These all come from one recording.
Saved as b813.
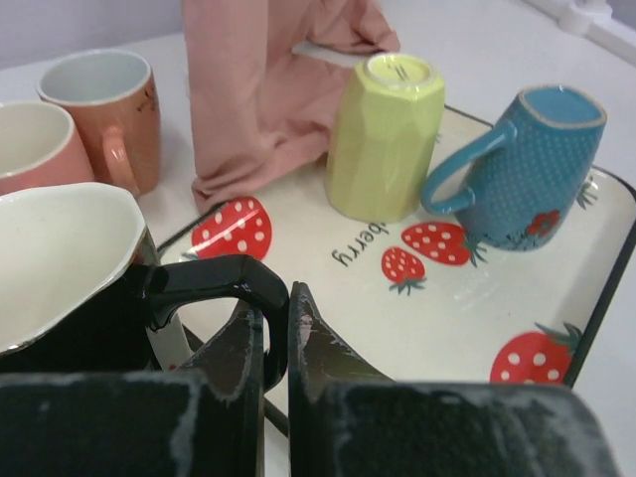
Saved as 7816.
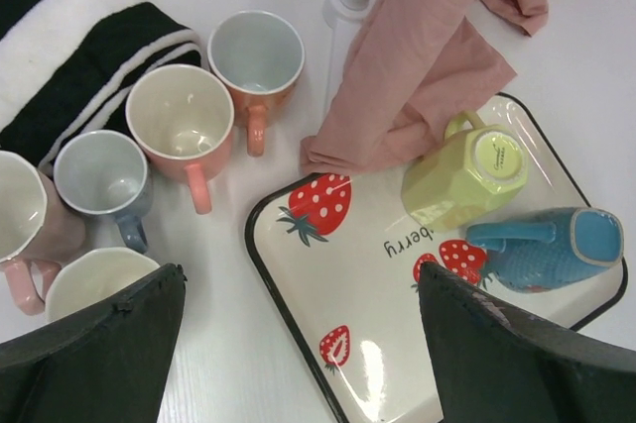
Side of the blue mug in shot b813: right.
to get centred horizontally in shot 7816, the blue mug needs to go left.
